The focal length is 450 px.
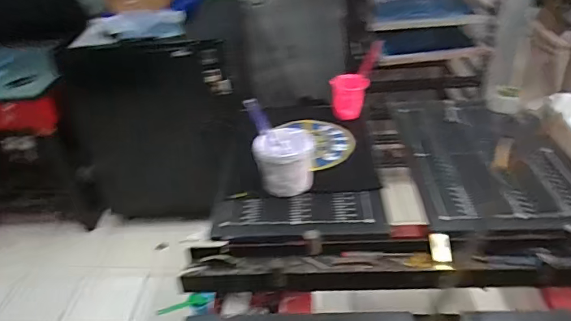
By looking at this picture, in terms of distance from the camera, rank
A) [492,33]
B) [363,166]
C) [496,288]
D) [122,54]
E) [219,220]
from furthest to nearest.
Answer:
1. [122,54]
2. [492,33]
3. [363,166]
4. [219,220]
5. [496,288]

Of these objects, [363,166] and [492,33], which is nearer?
[363,166]

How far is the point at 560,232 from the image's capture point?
0.892 m

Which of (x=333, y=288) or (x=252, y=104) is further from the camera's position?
(x=252, y=104)

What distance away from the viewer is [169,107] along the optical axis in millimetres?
2543

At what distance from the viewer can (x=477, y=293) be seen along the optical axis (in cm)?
83.2

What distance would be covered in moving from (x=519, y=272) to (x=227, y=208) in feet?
2.015

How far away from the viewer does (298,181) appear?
1.066 meters

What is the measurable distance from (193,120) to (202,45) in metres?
0.803

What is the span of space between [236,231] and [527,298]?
0.581 m

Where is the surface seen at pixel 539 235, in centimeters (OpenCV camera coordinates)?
(51.1, 15.2, 90.0)

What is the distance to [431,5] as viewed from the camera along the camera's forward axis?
2.094m

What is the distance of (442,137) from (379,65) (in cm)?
92.1

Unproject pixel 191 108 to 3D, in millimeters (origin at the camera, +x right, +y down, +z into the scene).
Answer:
(-541, -299, 2578)

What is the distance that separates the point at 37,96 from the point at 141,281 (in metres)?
1.019

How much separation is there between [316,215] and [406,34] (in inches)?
56.52

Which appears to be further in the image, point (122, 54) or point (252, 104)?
point (122, 54)

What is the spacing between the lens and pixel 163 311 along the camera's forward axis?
191.8cm

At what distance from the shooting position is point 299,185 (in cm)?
106.7

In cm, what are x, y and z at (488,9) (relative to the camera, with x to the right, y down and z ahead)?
(93.0, -69.4, 204.8)

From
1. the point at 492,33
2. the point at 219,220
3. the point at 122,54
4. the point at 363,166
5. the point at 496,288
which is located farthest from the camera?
the point at 122,54

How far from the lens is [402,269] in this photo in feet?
2.901

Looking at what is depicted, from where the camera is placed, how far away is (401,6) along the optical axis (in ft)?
6.879
